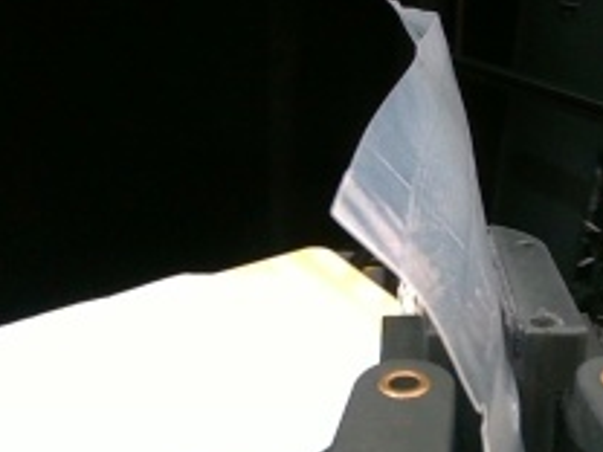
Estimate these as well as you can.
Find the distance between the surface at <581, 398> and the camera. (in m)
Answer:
Roughly 0.064 m.
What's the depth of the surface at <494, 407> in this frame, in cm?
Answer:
Roughly 7.4 cm.
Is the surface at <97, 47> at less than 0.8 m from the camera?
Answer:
No.
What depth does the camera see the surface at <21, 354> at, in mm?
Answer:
Roughly 585 mm.
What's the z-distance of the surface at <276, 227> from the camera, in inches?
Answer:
Roughly 63.0 in.
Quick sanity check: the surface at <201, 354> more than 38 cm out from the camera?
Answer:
Yes.
